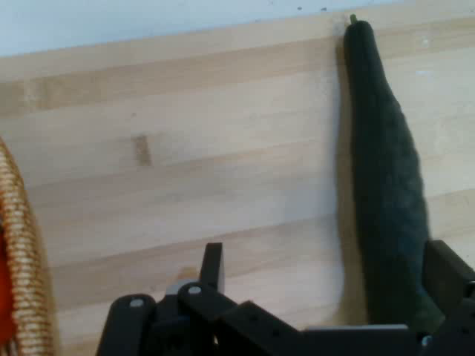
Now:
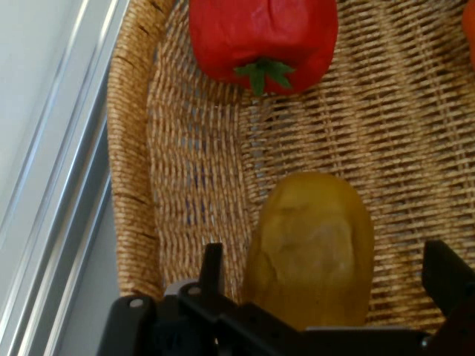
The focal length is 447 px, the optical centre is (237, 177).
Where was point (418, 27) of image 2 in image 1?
out of view
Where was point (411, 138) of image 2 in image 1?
out of view
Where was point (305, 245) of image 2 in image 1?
out of view
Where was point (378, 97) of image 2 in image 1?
out of view
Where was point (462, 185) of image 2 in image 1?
out of view
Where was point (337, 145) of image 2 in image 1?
out of view
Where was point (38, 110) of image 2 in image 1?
out of view
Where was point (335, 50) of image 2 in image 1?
out of view
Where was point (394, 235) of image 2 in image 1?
out of view
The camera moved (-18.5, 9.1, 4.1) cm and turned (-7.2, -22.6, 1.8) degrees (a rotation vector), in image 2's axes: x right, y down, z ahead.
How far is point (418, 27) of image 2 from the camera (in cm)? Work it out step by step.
Match in image 1: out of view, so can't triangulate
Estimated depth ≈ 24.8 cm
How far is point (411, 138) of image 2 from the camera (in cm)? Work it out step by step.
Match in image 1: out of view, so can't triangulate
Estimated depth ≈ 23.5 cm
